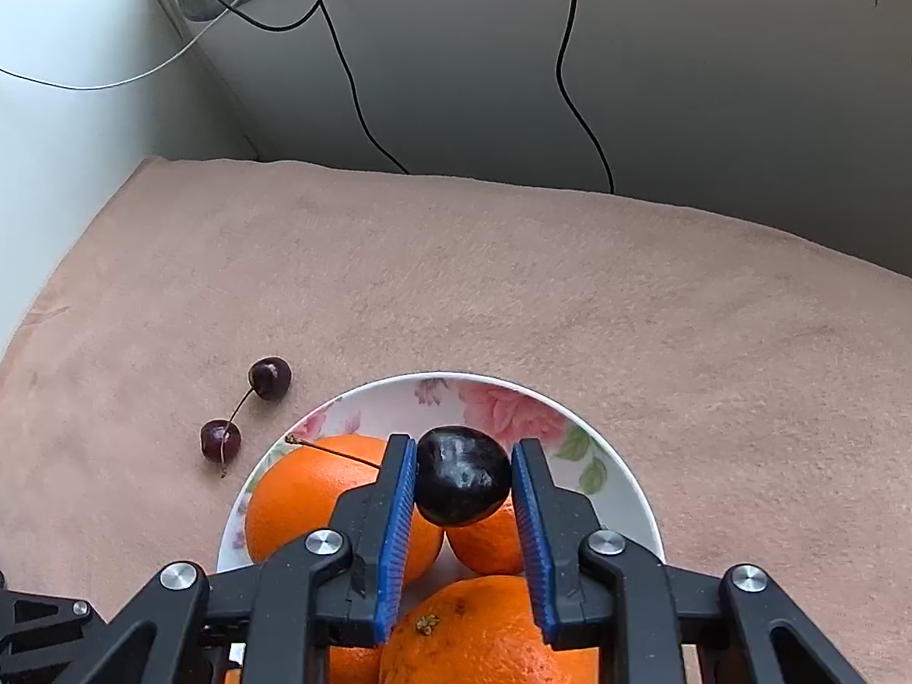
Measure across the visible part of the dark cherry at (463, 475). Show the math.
Actual size ~ 2.8 cm
Edge pixels: (463, 426), (463, 527)
Size in pixels = 527 - 426 = 101 px
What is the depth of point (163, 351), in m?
0.300
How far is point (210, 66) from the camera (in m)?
0.502
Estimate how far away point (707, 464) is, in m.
0.179
